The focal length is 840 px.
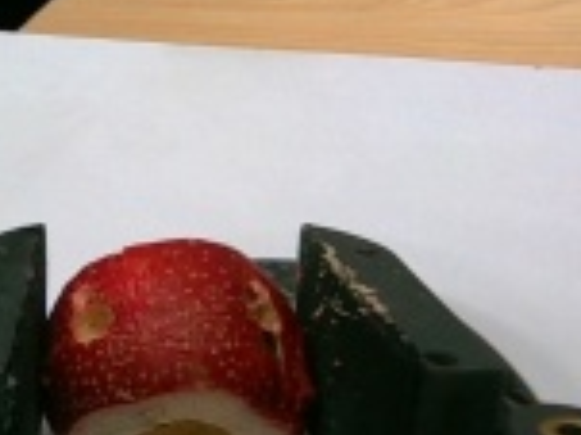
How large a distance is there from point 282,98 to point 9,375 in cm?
35.5

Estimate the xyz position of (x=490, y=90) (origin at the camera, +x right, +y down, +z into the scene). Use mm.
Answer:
(81, -54, 380)

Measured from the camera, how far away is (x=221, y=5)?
1.733ft

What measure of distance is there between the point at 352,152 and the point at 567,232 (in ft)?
0.320

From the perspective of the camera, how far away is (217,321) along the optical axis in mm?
91

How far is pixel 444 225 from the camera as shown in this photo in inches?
13.04

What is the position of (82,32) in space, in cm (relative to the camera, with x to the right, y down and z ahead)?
(-14.2, -12.7, 55.8)

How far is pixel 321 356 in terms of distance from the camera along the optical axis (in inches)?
3.96

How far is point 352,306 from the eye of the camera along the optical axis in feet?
0.303

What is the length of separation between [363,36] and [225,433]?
0.388m

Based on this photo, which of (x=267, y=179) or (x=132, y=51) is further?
(x=132, y=51)

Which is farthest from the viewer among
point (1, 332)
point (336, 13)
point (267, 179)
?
point (336, 13)

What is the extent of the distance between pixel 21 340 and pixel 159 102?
0.379 metres

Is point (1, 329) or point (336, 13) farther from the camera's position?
point (336, 13)

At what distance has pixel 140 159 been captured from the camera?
414 millimetres

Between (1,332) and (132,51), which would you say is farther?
(132,51)

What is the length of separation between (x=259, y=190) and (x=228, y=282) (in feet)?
0.922

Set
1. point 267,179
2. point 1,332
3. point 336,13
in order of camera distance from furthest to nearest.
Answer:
point 336,13 → point 267,179 → point 1,332

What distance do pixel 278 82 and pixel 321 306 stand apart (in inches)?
13.27

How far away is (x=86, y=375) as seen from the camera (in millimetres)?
88

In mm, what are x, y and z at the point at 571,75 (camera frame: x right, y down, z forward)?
(111, -58, 373)

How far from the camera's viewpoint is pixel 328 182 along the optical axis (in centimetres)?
36.6

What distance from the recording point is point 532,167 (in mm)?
342
